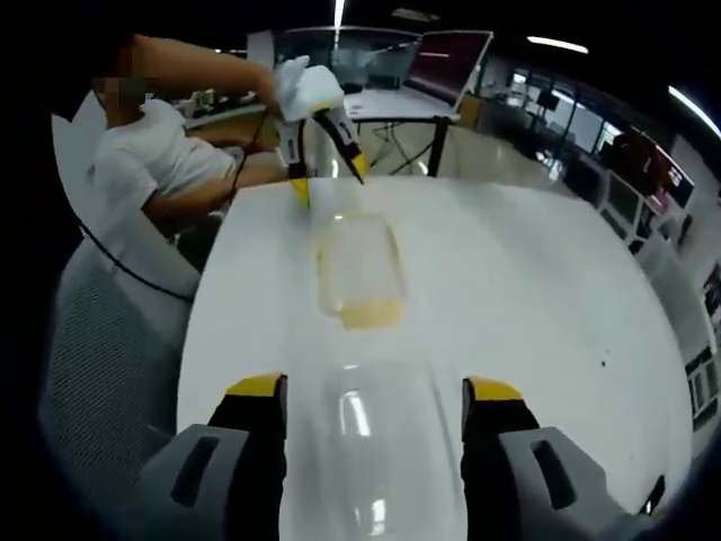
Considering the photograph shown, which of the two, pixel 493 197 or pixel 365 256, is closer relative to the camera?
pixel 365 256

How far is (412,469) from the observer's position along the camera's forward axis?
16.2 cm

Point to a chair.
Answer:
[100, 338]

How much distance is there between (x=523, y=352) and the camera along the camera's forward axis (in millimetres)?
242

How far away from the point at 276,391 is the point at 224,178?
0.621m

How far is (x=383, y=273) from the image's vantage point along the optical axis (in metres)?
0.309

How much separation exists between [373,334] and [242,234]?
0.264m

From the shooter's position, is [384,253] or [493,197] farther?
[493,197]

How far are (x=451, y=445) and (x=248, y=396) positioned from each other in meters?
0.197

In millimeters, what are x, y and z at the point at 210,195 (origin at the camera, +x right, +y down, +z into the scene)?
(-398, -198, 476)

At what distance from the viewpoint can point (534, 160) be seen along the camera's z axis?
10.079 ft

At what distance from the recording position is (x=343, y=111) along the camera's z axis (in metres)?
0.263

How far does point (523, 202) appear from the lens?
0.494 metres

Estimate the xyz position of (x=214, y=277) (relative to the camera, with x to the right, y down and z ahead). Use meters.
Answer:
(-0.220, 0.004, 0.288)

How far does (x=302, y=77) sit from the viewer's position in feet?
0.613

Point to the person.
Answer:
(158, 158)

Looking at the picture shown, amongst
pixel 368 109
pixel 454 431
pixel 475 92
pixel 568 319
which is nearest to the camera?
pixel 454 431

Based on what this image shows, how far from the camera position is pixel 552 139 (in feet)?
9.205

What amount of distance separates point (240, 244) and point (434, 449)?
372 millimetres
